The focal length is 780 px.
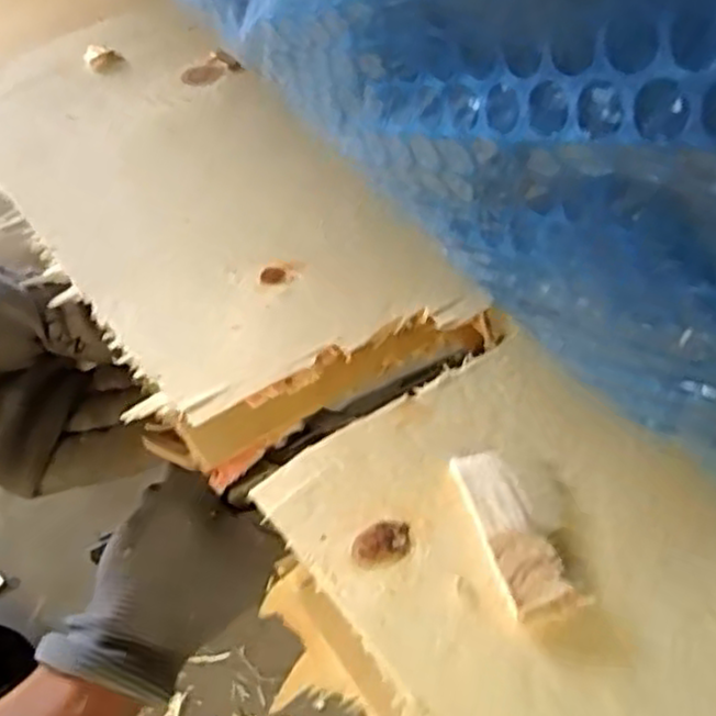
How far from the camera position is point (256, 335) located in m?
0.257

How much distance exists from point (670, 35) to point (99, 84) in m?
0.298

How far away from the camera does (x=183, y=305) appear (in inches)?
10.54

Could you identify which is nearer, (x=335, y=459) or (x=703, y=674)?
(x=703, y=674)

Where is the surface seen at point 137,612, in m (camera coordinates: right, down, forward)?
(-0.081, 0.093, 0.285)

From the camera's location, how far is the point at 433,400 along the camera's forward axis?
0.239 metres

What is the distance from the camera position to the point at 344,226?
289 millimetres

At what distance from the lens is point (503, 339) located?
0.254 metres

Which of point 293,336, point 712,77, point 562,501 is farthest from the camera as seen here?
point 293,336

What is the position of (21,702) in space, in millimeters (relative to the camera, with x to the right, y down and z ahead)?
(-122, 125, 281)

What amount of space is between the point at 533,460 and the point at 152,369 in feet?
0.398

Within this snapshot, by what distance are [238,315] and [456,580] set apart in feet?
0.375

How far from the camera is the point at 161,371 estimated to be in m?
0.248

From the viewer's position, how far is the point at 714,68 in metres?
0.107

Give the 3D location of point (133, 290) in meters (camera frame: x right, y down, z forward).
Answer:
(-0.079, -0.024, 0.273)

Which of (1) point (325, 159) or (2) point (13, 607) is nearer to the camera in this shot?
(1) point (325, 159)

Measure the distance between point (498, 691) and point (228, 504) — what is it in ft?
0.487

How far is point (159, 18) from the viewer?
37.9cm

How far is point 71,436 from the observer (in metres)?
0.279

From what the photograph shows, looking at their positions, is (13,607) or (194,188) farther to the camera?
(13,607)

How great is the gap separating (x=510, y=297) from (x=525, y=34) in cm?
6.8

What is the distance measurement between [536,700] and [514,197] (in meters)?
0.117

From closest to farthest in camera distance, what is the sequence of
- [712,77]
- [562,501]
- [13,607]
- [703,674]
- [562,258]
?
[712,77] → [562,258] → [703,674] → [562,501] → [13,607]
